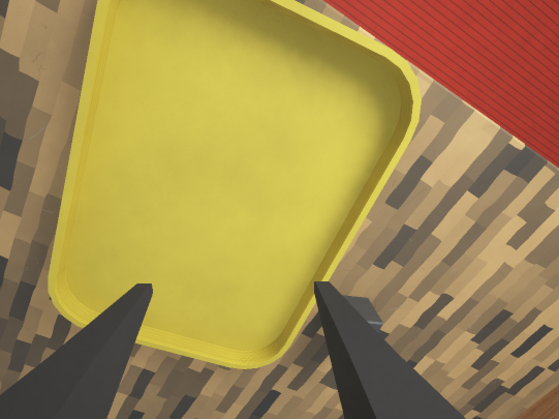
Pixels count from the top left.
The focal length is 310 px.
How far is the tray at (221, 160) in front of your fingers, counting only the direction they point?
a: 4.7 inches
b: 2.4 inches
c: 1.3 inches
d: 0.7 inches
a
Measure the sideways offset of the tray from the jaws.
left 0.6 inches
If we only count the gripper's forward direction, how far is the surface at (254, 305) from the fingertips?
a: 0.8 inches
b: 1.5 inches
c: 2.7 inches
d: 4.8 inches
d
